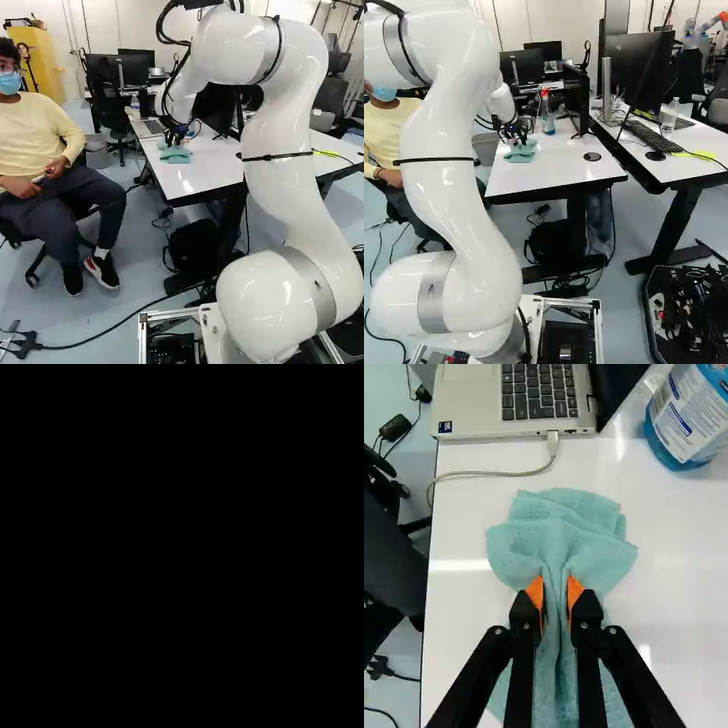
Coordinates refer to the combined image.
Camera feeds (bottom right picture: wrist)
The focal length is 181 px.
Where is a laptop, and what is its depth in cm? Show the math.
Pixel: (474, 410)
Edges: (432, 401), (622, 401)
Apparent size = 622 − 432 = 190 px
Real size ≈ 25.1 cm
Depth = focal length × real size / apparent size = 181 × 25.1 / 190 = 23.9 cm
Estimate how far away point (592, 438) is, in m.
0.25
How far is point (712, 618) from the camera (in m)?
0.21
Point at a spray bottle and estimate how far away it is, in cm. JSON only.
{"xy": [687, 424], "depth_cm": 19.2}
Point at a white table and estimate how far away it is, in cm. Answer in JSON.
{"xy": [712, 591], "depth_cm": 21.8}
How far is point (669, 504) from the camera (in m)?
0.24
